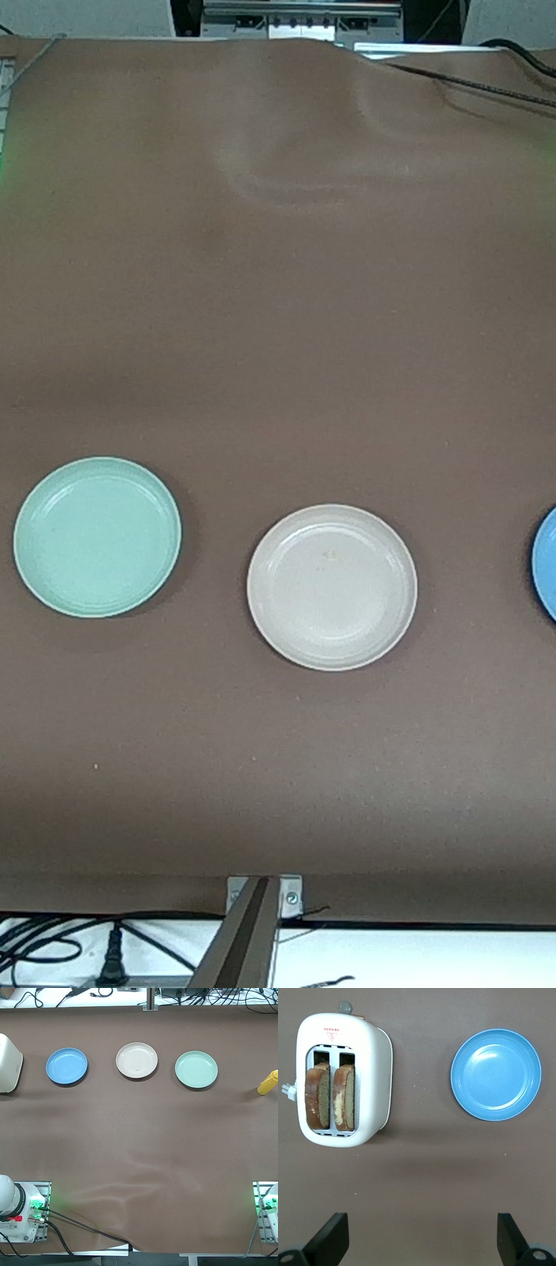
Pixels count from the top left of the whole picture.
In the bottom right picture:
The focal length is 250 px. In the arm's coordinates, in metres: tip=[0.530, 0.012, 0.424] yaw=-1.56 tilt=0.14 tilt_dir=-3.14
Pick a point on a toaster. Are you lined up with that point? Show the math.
Toaster: at (375, 1080)
Where the gripper would land: (435, 1106)
Gap right in the picture ≈ -0.096 m
Gap up in the picture ≈ 0.070 m
Picture right, in the arm's axes = (cos(yaw), sin(yaw)) = (cos(-1.56), sin(-1.56)) = (0.011, -1.000)
Picture up, in the arm's axes = (-sin(yaw), cos(yaw)) = (1.000, 0.011)
Move = gap right * picture right + gap up * picture up = -0.096 * (0.011, -1.000) + 0.070 * (1.000, 0.011) = (0.069, 0.097) m
Target = tip + move = (0.530, 0.012) + (0.069, 0.097) = (0.599, 0.109) m
Distance to move = sqrt(0.069^2 + 0.097^2) = 0.119 m
Lined up (within 0.02 m)? 0.119 >= 0.02, so no
